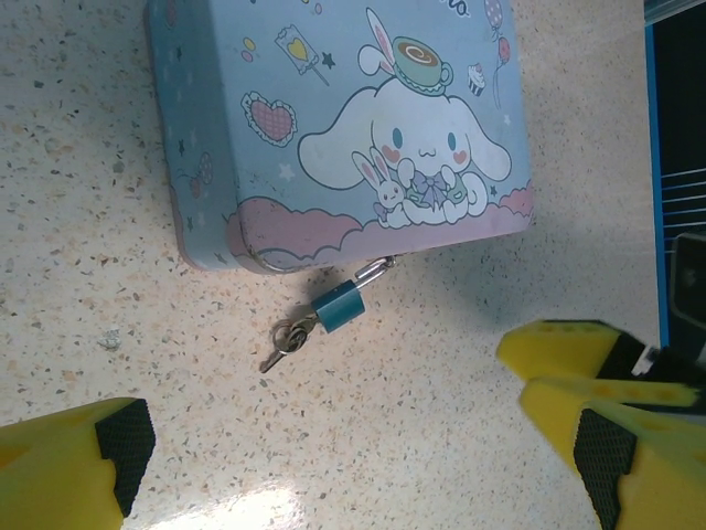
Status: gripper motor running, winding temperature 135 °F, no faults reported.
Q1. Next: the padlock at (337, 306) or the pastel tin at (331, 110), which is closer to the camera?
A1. the pastel tin

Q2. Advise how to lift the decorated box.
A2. Grip it firmly by opposite sides and keep it level so that anything inside doesn't shift.

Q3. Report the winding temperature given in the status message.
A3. The winding temperature is 135 °F.

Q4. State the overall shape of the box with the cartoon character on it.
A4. Rectangular with rounded corners

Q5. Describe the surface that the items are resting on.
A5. A pale, speckled surface

